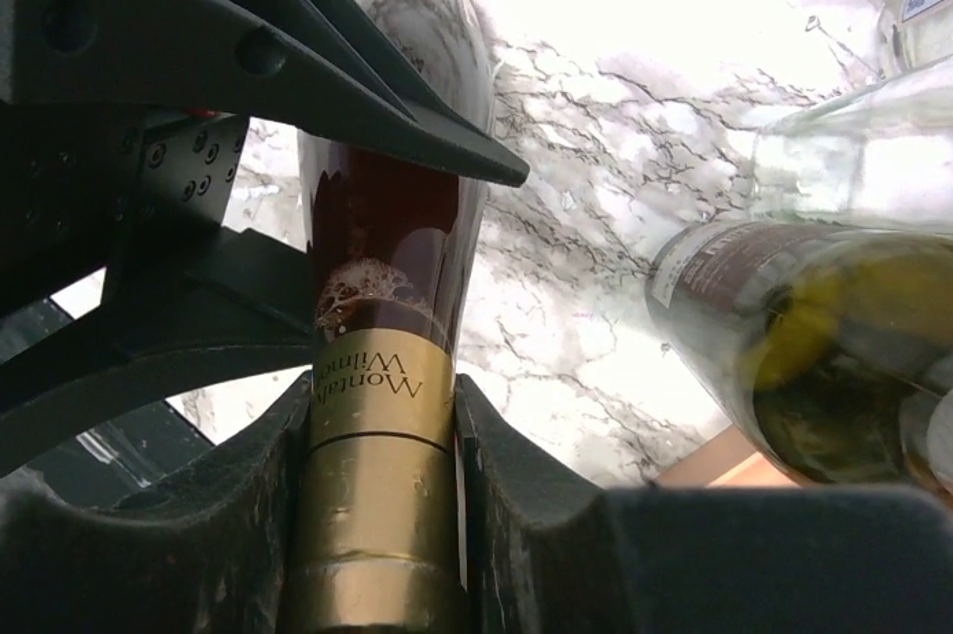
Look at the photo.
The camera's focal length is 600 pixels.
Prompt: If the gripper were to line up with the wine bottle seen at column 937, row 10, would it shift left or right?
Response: Right.

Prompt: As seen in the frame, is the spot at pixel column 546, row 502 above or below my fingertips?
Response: Below.

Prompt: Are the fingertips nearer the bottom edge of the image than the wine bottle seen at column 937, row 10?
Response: Yes.

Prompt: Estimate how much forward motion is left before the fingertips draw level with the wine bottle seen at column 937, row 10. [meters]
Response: 0.167 meters.

